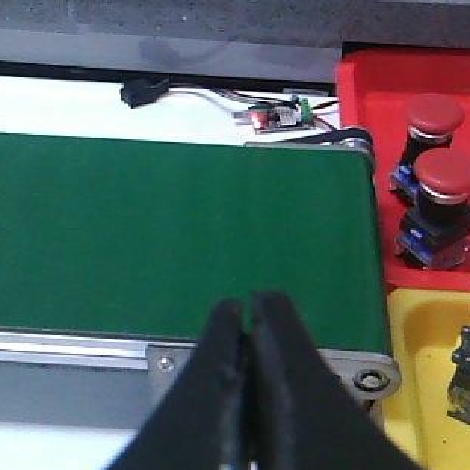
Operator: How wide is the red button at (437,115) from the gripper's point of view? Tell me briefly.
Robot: The red button at (437,115) has a width of 3.5 centimetres.
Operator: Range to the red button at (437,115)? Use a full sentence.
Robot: The scene depth at the red button at (437,115) is 46.2 centimetres.
